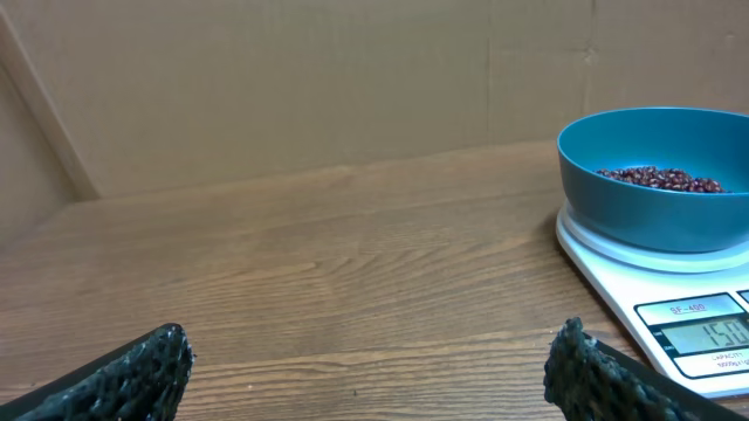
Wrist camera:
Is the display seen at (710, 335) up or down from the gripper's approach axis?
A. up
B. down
B
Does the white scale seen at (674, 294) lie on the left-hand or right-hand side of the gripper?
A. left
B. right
B
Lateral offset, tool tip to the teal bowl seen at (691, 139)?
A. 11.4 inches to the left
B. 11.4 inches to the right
B
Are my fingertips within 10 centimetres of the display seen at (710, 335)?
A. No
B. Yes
A
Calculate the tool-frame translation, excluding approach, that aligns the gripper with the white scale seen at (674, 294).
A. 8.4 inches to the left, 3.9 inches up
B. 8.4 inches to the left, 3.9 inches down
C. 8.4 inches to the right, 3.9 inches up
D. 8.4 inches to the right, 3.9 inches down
D
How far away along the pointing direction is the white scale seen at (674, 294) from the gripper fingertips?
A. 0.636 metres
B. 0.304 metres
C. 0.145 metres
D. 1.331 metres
C
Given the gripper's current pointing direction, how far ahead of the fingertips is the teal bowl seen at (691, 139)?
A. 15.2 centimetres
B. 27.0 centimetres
B
